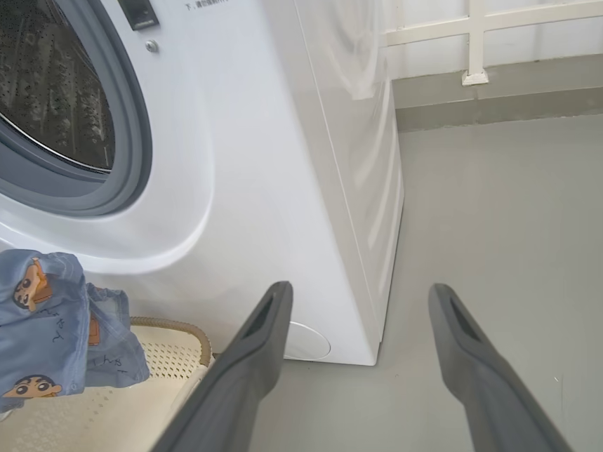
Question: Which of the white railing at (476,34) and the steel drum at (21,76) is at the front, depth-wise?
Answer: the steel drum

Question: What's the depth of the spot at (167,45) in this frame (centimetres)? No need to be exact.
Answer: 25 cm

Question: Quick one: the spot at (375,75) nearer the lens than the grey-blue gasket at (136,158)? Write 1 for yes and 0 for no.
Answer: 0

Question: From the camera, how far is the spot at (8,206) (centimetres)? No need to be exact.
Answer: 45 cm

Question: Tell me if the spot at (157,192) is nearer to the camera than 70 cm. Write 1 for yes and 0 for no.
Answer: 1

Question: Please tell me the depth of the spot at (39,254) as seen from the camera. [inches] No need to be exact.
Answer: 14 in

